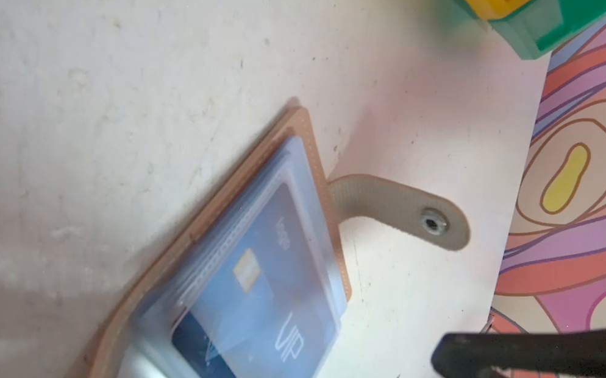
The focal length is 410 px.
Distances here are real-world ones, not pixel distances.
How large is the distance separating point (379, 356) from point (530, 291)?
0.490 meters

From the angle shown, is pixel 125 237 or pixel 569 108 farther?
pixel 569 108

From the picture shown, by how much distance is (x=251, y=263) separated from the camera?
12.0 centimetres

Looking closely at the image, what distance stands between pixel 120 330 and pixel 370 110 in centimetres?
13.6

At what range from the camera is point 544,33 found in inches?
10.73

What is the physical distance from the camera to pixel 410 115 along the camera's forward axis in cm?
22.9

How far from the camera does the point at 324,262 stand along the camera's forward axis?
0.161m

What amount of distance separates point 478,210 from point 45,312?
415 mm

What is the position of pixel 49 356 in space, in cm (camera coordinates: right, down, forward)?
(-5.6, 3.5, 8.1)

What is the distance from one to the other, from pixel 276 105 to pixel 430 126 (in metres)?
0.153

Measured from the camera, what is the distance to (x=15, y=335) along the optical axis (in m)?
0.074

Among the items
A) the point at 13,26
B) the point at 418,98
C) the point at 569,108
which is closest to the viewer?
the point at 13,26

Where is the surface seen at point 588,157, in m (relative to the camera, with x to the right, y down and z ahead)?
(0.374, -0.040, 0.638)

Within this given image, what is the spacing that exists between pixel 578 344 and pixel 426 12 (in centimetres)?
14.8

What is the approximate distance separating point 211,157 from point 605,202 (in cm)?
66.6

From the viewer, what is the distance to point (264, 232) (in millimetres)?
123

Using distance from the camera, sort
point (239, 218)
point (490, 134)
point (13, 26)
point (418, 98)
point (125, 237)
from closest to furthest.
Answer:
point (13, 26) < point (125, 237) < point (239, 218) < point (418, 98) < point (490, 134)

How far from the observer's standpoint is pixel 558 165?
0.654m

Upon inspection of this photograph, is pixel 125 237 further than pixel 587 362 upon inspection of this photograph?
No

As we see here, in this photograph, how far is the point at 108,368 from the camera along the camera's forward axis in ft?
0.286

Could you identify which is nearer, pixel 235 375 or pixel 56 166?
pixel 56 166

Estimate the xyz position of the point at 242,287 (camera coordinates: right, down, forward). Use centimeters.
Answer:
(-1.8, 2.7, 11.8)

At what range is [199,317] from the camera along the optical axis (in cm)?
10.3
